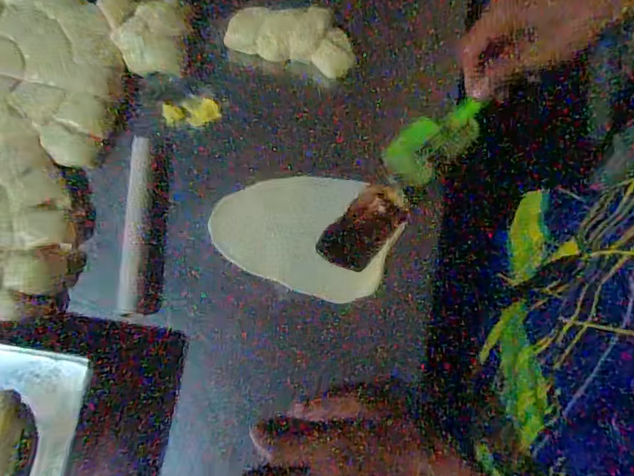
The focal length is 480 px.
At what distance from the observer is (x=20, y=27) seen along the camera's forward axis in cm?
48.5

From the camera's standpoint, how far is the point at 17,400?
40.0 cm

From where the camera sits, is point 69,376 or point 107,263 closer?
point 69,376

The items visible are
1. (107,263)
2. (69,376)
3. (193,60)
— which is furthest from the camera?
(193,60)

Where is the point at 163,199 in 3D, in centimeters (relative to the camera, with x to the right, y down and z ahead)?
(-14.6, -3.7, 45.8)

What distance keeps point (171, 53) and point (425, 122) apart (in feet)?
0.89

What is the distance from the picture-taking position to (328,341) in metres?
0.42

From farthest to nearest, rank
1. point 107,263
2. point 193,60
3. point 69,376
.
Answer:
point 193,60, point 107,263, point 69,376

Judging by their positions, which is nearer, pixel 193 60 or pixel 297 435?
pixel 297 435

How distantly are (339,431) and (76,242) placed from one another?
0.28m

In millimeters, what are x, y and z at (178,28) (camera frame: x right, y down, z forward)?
(-146, -220, 507)

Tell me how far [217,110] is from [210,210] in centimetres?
11.1

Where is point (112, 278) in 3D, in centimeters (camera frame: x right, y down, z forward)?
(-18.3, 3.6, 42.9)

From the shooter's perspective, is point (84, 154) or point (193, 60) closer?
point (84, 154)

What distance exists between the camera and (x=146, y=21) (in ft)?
1.64

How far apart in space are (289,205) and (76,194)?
0.20 metres

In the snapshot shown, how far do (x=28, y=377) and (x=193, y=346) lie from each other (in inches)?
5.47

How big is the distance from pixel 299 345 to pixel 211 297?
3.53 inches

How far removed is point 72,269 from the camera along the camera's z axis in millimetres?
426

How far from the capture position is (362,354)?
411mm

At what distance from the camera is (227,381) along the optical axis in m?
0.41

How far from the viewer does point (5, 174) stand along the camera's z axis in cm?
44.0

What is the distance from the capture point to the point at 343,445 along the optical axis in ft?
1.22
